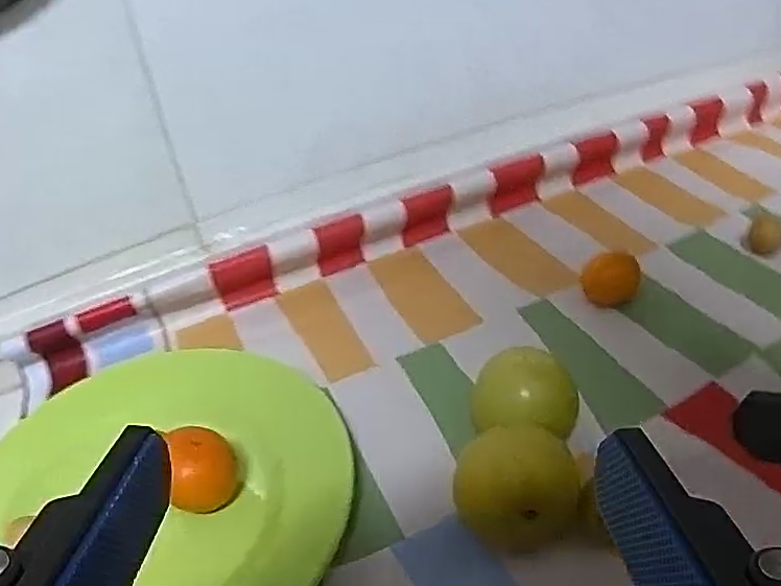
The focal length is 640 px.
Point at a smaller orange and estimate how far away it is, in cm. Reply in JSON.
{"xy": [200, 456], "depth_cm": 26.3}
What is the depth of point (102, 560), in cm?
8.1
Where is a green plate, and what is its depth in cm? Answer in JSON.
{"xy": [223, 579], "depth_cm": 23.9}
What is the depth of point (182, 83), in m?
0.38
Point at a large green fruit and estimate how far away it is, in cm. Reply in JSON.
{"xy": [520, 385], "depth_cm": 26.3}
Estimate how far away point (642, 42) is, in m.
0.48
